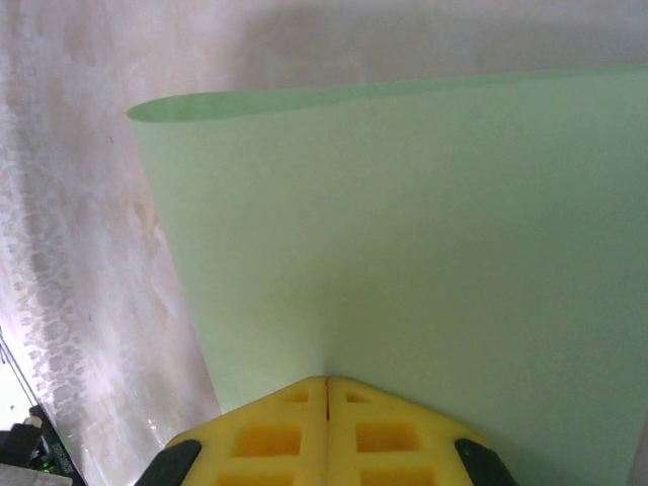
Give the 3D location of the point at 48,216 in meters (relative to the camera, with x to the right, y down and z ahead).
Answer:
(-0.169, -0.019, 0.241)

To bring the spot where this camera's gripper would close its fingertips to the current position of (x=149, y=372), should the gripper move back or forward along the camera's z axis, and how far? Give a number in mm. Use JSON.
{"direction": "forward", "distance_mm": 83}

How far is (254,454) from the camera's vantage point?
0.071 meters

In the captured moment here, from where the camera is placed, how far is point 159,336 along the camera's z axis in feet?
0.523

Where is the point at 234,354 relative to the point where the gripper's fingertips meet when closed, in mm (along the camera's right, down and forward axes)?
(-26, -5, 20)

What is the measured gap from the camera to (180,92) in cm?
11.2

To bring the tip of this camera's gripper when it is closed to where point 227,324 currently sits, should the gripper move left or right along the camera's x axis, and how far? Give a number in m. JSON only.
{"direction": "left", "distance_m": 0.027}

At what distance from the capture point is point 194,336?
137 millimetres

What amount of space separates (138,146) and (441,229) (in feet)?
0.379

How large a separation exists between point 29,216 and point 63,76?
14.7 cm

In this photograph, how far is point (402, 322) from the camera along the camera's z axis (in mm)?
72

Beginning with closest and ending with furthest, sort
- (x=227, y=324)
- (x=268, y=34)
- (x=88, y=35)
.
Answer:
(x=268, y=34)
(x=227, y=324)
(x=88, y=35)

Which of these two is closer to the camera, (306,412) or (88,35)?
(306,412)

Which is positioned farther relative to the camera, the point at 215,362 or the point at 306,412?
the point at 215,362

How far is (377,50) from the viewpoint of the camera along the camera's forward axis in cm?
6.8

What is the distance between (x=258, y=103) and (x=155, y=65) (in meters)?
0.057

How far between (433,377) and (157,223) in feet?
0.356

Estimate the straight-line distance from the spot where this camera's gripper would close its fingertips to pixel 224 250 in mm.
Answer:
43

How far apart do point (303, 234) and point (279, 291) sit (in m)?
0.017

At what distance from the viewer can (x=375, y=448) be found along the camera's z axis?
7.2 cm

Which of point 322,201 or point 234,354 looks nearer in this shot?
point 322,201

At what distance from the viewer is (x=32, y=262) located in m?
0.300

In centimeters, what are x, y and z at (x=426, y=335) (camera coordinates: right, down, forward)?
(1.8, 1.5, 6.9)

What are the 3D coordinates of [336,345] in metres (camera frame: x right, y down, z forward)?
(0.003, 0.021, 0.084)

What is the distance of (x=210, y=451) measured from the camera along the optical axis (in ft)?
0.200

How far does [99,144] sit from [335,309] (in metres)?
0.135

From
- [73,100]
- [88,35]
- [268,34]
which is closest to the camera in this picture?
[268,34]
